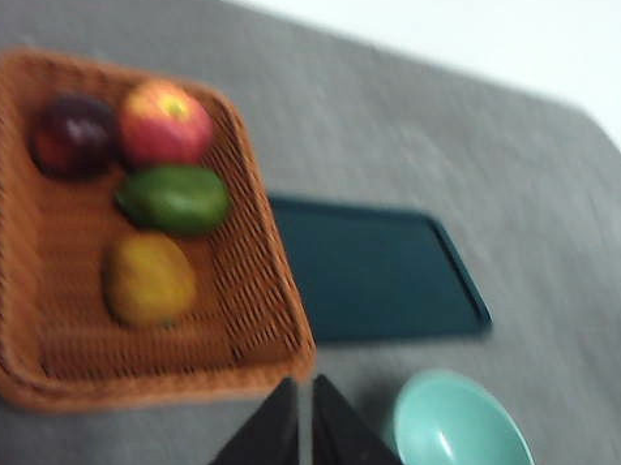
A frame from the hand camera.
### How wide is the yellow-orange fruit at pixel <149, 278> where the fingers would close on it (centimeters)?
5.9 cm.

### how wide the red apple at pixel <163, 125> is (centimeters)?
7.0 cm.

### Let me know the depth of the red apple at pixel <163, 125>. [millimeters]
445 mm.

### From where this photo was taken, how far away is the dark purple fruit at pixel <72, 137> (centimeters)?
41.3 cm.

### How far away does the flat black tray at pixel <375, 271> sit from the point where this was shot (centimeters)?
57.2 cm.

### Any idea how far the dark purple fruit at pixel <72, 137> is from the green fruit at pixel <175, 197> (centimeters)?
8.0 cm.

